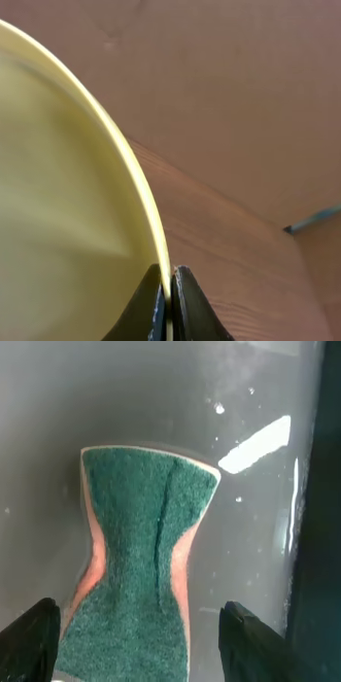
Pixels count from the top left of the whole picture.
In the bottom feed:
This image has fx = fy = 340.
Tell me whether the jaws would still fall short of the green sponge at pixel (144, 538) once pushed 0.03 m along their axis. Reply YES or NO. NO
